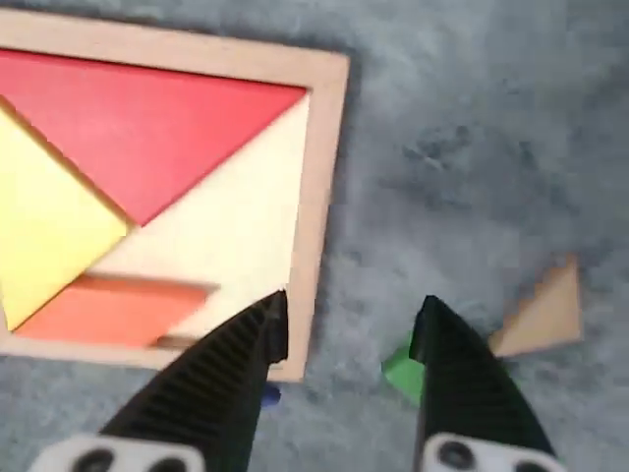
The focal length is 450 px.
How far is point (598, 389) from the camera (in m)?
0.19
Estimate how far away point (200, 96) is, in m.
0.13
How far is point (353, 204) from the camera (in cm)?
15.7
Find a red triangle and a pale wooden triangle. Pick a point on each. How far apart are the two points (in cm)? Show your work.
Red triangle: at (142, 130), depth ≈ 13.7 cm
Pale wooden triangle: at (544, 322), depth ≈ 16.5 cm
Difference in the image plane ≈ 15.2 cm
Depth difference = 16.5 - 13.7 = 2.8 cm
Distance = √(difference in the image plane² + depth difference²) = √(15.2² + 2.8²) = 15.5 cm
